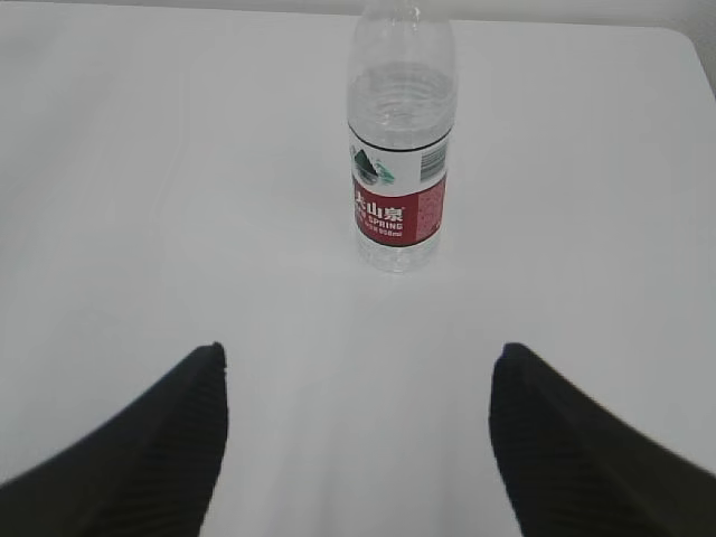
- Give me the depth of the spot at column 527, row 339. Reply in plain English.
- The range from the camera to the spot at column 527, row 339 is 36.9 centimeters.
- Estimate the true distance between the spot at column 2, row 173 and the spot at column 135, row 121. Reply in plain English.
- Measured in 3D, the distance from the spot at column 2, row 173 to the spot at column 135, row 121 is 12.0 centimeters.
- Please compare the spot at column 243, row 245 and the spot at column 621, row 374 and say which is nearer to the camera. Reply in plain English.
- From the camera's viewpoint, the closer of the spot at column 243, row 245 and the spot at column 621, row 374 is the spot at column 621, row 374.
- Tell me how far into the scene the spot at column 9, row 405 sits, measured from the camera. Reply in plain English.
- From where the picture was taken, the spot at column 9, row 405 is about 35.3 centimeters away.
